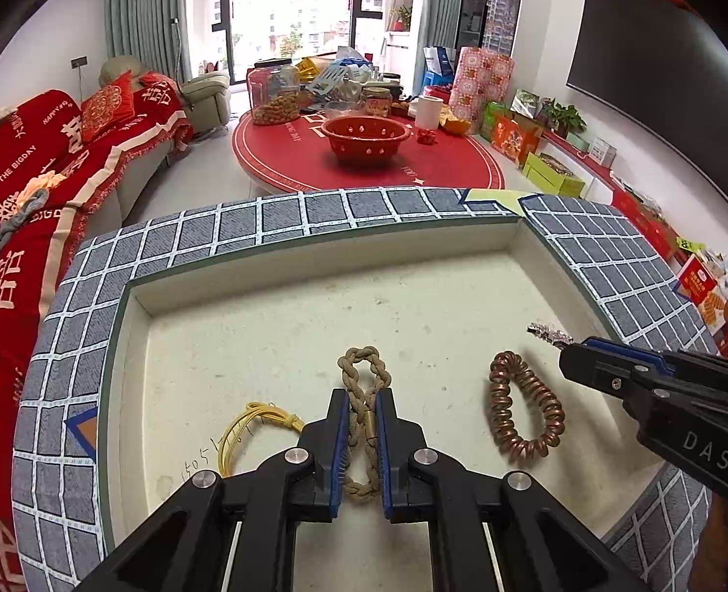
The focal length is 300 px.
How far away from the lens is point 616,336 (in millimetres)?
143

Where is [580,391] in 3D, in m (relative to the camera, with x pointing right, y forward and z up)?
(0.141, 0.152, -0.059)

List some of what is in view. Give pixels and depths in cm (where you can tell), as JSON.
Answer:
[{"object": "cream tray", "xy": [517, 233], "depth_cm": 21.9}, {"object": "yellow cord bracelet", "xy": [239, 424]}]

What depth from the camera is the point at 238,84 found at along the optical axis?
10.562 ft

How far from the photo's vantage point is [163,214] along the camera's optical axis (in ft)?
3.988

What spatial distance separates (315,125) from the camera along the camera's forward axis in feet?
2.530

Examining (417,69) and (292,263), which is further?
(417,69)

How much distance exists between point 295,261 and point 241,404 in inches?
3.57

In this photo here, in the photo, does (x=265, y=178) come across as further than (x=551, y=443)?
Yes

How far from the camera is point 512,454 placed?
12.4 cm

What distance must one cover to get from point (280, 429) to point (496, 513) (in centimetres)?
10.6

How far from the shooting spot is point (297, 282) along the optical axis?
19.2 cm

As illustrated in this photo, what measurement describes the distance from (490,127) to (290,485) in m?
2.583

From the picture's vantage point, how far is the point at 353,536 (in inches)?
3.97

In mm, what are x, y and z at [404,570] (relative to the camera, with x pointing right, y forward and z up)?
(18, 90, -119)

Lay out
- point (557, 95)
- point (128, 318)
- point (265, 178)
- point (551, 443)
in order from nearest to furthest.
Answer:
point (551, 443) → point (128, 318) → point (265, 178) → point (557, 95)

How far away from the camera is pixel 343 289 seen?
0.634ft

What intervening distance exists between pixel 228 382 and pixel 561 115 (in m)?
2.505
